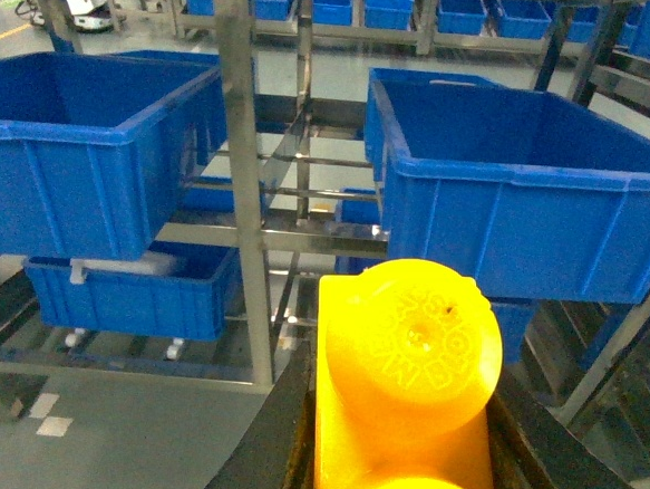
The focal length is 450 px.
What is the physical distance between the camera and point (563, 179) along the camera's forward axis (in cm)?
45.7

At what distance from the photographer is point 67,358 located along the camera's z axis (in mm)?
1004

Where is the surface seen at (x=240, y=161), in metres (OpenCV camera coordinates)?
(-0.117, -0.115, 0.633)

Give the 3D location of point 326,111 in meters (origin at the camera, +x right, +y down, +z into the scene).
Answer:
(0.004, -0.396, 1.352)

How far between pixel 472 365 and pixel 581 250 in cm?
52.9

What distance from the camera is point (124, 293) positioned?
39.83 inches

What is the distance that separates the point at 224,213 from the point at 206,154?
0.635 ft

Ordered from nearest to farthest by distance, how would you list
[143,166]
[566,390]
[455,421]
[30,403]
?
[455,421]
[143,166]
[566,390]
[30,403]

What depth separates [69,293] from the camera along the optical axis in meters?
1.02

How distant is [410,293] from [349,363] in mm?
15

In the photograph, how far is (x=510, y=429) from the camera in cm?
7.2

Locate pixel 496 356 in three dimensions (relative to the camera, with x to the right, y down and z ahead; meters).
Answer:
(0.028, 0.018, 0.071)

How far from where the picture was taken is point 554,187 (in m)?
0.46

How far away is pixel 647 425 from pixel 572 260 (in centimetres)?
61.3

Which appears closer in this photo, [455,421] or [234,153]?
[455,421]

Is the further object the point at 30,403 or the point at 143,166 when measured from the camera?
the point at 30,403

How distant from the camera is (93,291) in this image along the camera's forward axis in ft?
3.33

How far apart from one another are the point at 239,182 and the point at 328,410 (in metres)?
0.60

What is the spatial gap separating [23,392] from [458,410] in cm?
150.1

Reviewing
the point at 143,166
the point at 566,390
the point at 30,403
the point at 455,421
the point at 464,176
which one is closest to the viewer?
the point at 455,421

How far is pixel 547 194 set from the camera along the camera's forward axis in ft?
1.57

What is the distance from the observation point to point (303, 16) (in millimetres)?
1167

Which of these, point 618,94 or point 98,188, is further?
point 618,94
